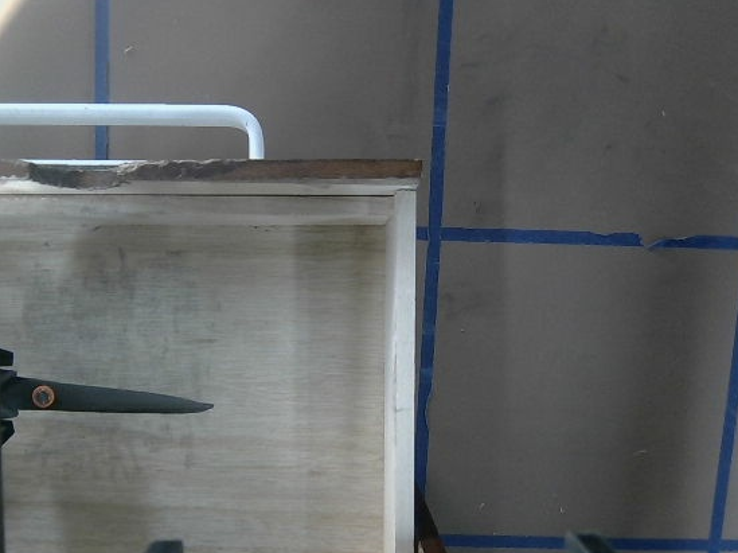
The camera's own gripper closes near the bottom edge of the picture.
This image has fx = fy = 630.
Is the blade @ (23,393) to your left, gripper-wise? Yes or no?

Yes.

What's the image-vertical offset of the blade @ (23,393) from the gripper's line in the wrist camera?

Up: 1.1 cm.

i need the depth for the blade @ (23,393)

28.9 cm.

